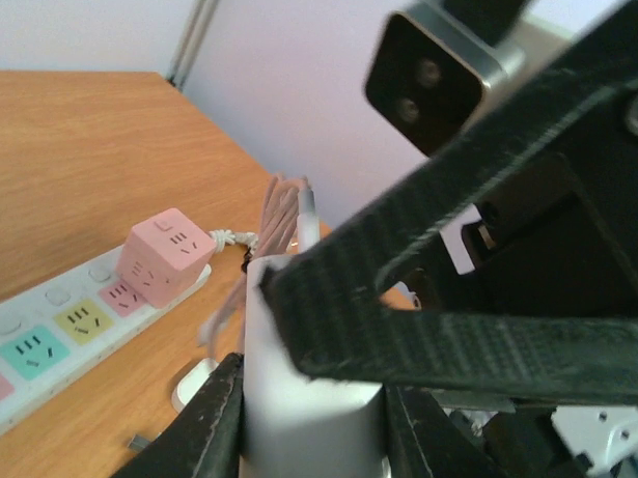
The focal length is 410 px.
Q1. Which is nearer to us in this shot, the surface at 280,384 or the surface at 301,72? Return JSON.
A1. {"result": "surface at 280,384"}

Q2. Which is nearer to us in this shot, the surface at 591,95 or the surface at 45,118? Return JSON.
A2. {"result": "surface at 591,95"}

Q3. Which is nearer to us in this shot, the surface at 422,394 or the surface at 60,21? Return JSON.
A3. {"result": "surface at 422,394"}

Q4. Need depth of the surface at 279,326 from the camera. Answer in centimeters. Roughly is fine. Return JSON.
A4. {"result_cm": 6}

Q5. Estimate how far the surface at 280,384 lies from the surface at 279,326 in the physical scene. Answer in centimeters. Roughly is fine. Return JSON.
A5. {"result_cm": 2}

Q6. Kindly provide the distance between the surface at 422,394 and the surface at 301,72. Answer in centimeters. Roughly is fine. Return JSON.
A6. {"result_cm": 69}

